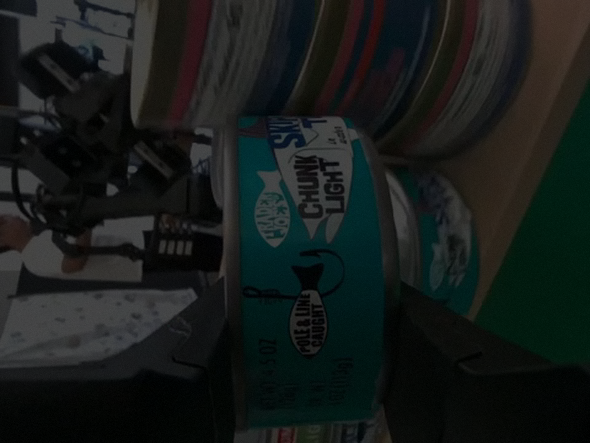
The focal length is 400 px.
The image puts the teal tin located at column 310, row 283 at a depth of 0.076 metres.
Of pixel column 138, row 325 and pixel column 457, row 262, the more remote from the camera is pixel column 138, row 325.
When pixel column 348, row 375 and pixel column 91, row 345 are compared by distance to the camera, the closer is pixel column 348, row 375.
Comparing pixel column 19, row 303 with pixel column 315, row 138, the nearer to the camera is pixel column 315, row 138.
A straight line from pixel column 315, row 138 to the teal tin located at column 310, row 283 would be 0.034 metres long.
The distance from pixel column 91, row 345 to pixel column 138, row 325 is 0.459 metres.
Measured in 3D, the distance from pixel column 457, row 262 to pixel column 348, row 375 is 0.090 metres.
